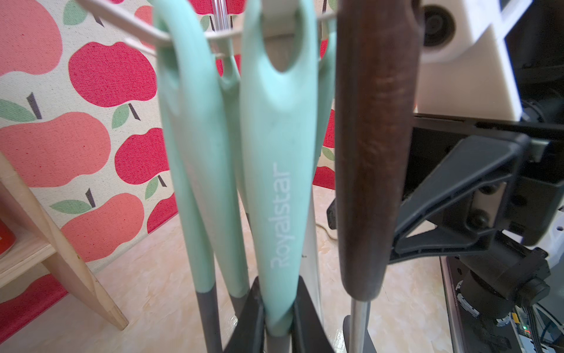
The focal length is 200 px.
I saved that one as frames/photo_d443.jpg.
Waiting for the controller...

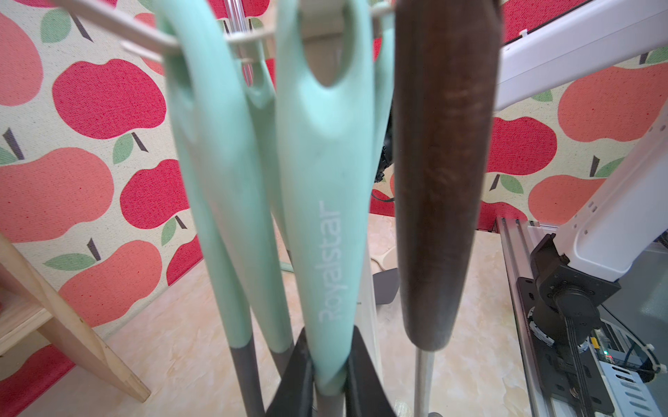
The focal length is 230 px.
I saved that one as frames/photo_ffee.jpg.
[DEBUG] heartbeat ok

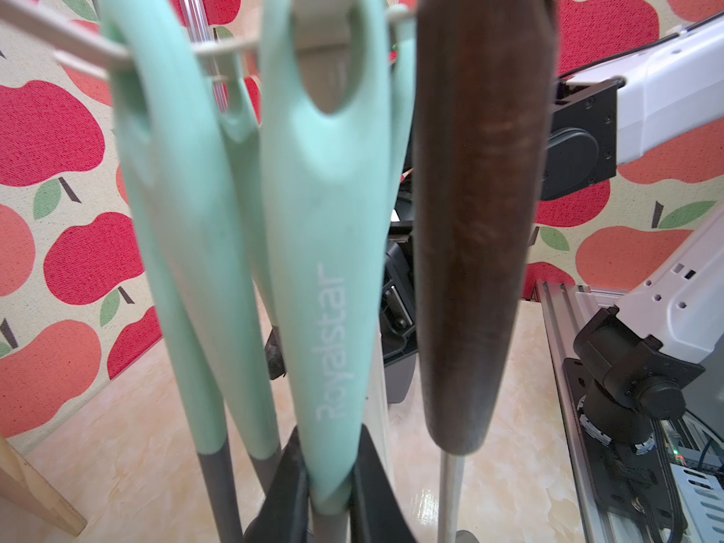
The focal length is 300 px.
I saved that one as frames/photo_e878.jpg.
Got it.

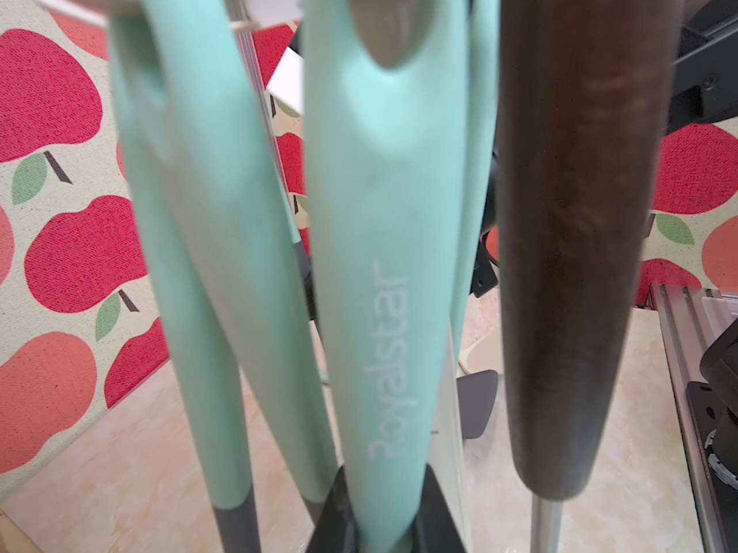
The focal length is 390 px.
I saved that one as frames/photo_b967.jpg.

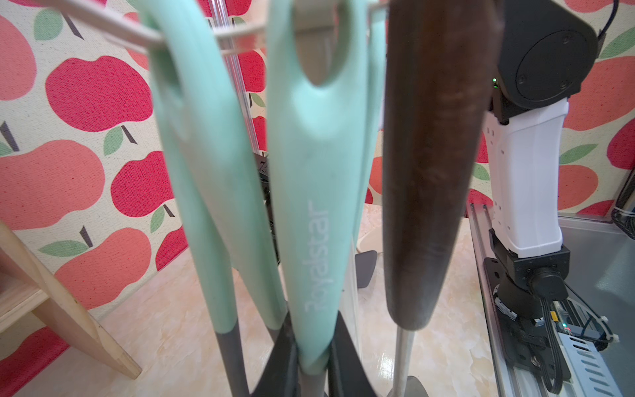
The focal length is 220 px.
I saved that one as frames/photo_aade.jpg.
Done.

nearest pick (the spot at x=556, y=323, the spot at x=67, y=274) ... The spot at x=556, y=323
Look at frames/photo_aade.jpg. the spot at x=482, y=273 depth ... 0.446 metres
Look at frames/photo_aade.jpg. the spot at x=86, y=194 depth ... 0.454 metres
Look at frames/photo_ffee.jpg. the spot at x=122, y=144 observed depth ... 0.483 metres
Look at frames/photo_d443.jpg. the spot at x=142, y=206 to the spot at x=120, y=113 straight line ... 0.239 metres
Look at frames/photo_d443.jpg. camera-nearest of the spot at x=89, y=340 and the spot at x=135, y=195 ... The spot at x=89, y=340
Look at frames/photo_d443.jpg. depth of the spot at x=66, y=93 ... 0.407 metres
